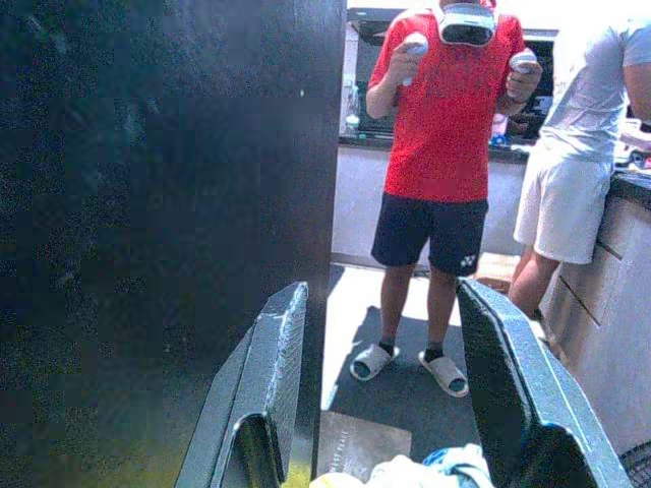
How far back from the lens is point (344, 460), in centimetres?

108.6 centimetres

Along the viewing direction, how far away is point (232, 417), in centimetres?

7.0 centimetres

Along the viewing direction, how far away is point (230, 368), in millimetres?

81 millimetres

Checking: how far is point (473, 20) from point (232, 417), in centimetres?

118.4 centimetres

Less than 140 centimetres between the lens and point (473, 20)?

yes

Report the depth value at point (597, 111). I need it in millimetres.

1198 millimetres

